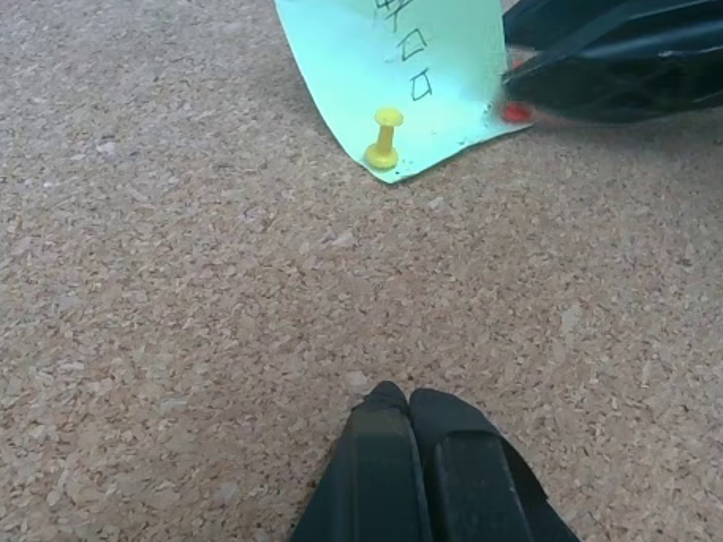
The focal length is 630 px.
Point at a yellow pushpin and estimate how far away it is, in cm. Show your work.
Location: (380, 155)
Edges: (380, 167), (387, 108)
Apparent span = sqrt((387 - 380)**2 + (167 - 108)**2) = 59 px
Physical span ~ 1.3 cm
Distance from the camera = focal length * physical span / apparent span = 630 * 1.3 / 59 = 13.9 cm
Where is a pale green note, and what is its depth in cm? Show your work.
Location: (412, 45)
Edges: (308, 82), (504, 47)
Apparent span = sqrt((504 - 308)**2 + (82 - 47)**2) = 199 px
Physical span ~ 5.0 cm
Distance from the camera = focal length * physical span / apparent span = 630 * 5.0 / 199 = 15.8 cm
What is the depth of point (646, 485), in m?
0.103
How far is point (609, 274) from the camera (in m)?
0.133
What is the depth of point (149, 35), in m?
0.175
